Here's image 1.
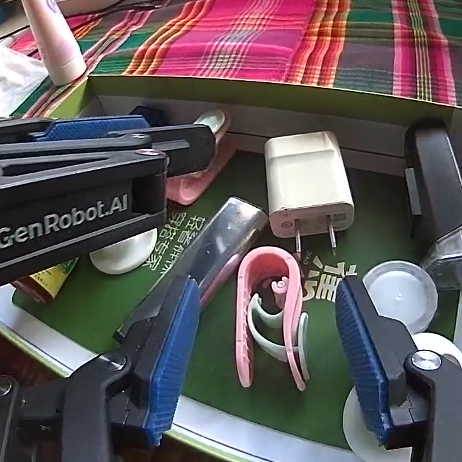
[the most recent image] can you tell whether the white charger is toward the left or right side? right
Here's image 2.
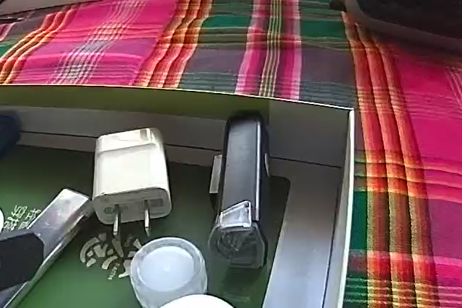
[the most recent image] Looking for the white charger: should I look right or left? left
